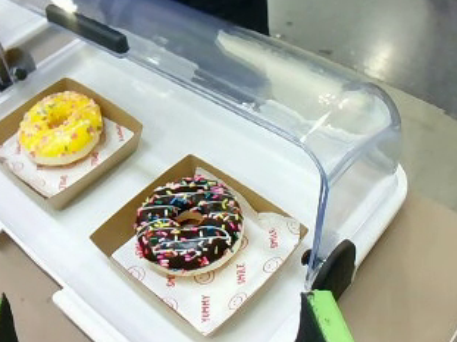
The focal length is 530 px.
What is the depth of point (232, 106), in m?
0.339
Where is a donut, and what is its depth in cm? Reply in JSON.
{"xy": [187, 223], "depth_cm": 45.5}
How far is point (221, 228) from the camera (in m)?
0.439
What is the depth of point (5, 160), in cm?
55.5
